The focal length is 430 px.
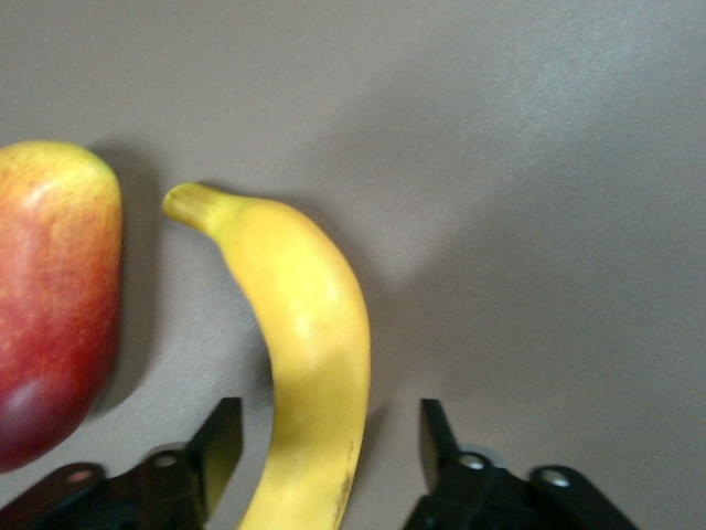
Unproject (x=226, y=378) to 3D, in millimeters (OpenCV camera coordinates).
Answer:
(-56, 46, 182)

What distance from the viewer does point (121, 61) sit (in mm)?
177

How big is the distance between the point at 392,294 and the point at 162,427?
0.379 ft

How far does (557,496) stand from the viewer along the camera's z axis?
97 millimetres

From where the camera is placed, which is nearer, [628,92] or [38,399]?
[38,399]

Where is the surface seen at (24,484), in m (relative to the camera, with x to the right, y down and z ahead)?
(-0.149, 0.096, 0.191)

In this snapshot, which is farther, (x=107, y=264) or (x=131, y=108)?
(x=131, y=108)

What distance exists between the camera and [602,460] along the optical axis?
0.578ft

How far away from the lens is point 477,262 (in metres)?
0.17

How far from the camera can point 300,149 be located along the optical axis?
0.574 feet

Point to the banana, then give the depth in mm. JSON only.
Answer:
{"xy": [305, 353], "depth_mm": 143}

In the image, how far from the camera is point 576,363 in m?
0.17

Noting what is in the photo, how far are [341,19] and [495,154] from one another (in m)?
0.08

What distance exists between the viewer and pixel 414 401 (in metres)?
0.18

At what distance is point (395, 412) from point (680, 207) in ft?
0.46

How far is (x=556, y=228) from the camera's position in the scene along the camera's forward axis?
0.563 feet

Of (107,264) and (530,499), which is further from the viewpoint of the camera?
(107,264)

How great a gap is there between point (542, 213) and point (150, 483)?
6.32 inches
